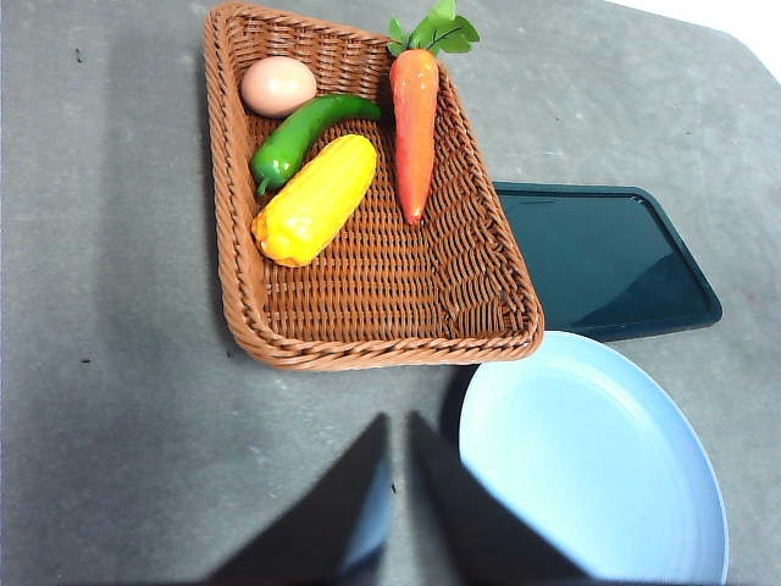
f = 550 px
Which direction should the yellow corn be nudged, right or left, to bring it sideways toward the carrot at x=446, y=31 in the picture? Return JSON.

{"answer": "right"}

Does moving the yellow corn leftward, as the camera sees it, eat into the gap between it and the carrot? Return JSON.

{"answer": "no"}

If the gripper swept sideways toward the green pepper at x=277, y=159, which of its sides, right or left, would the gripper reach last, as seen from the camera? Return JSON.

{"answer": "left"}

